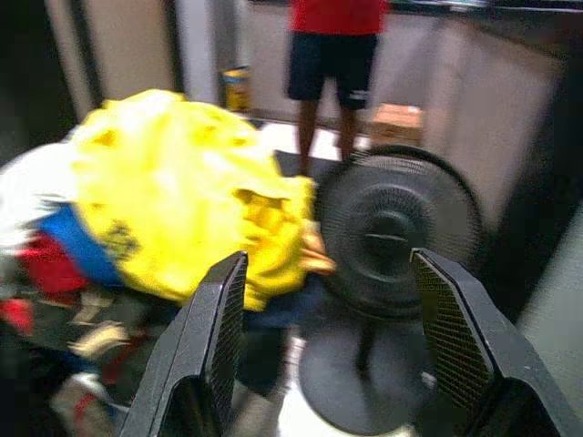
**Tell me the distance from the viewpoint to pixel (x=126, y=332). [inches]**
13.6

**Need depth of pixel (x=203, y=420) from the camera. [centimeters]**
7.1

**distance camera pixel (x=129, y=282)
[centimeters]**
34.3

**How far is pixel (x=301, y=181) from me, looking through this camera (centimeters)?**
47.4

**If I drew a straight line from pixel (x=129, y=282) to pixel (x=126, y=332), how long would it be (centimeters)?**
4.8

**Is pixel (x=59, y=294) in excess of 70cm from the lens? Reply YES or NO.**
NO

